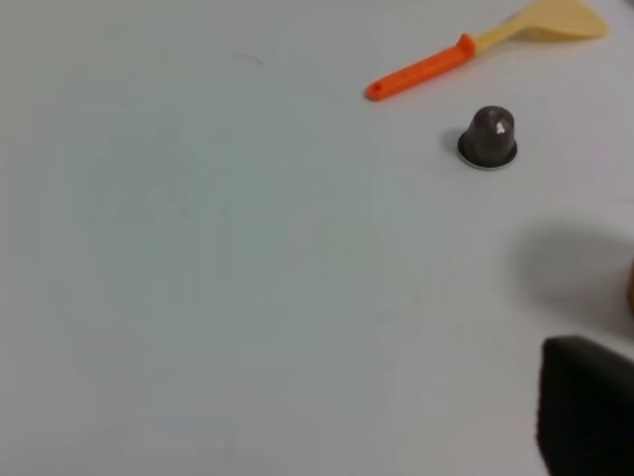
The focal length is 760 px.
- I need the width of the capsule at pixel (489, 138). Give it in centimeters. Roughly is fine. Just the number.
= 3
